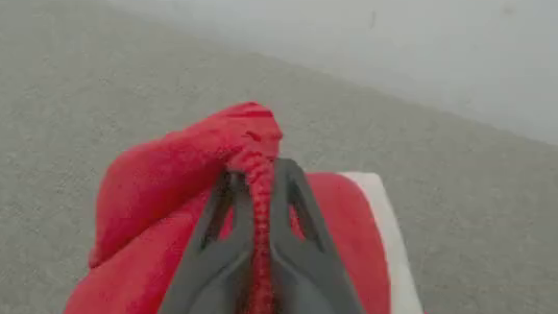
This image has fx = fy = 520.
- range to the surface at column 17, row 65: 36.7 centimetres
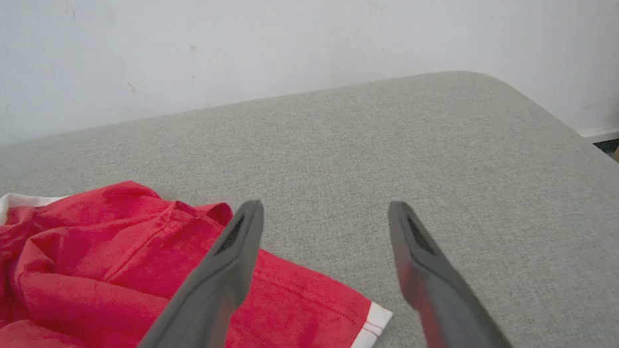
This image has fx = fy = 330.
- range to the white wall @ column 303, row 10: 51.1 centimetres
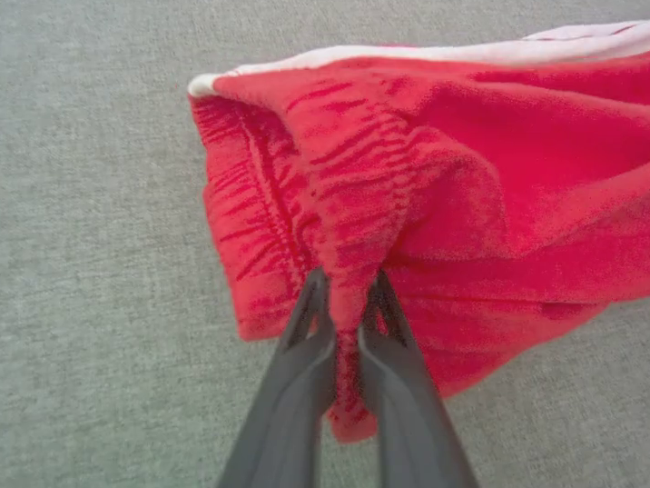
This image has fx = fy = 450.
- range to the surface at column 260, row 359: 13.0 centimetres
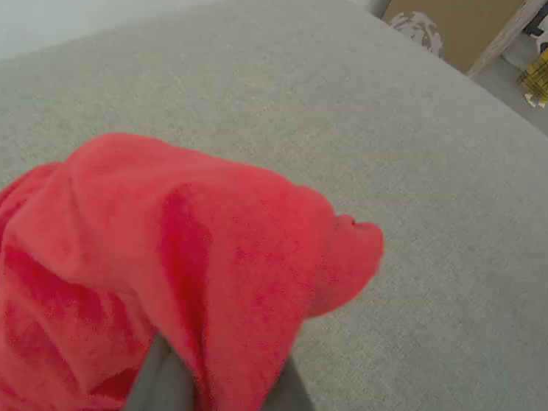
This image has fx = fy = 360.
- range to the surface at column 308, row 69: 36.0 centimetres
